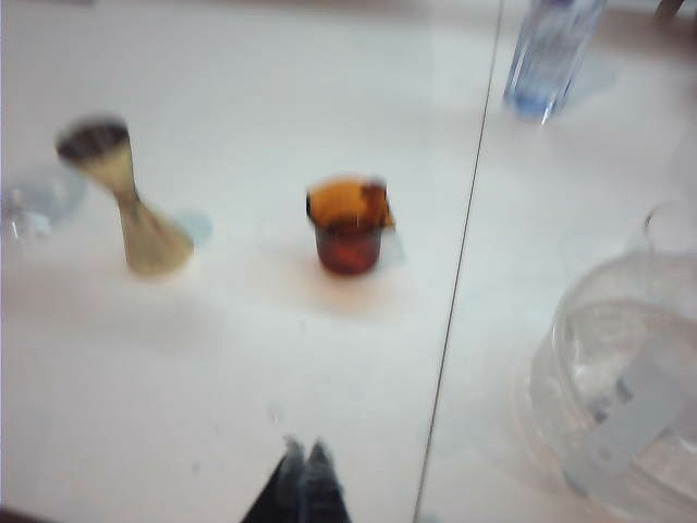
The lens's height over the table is 0.33 m.
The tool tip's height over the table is 0.23 m.
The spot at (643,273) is 0.05 m above the table.
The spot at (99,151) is 0.11 m above the table.
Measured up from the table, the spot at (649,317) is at 0.03 m.
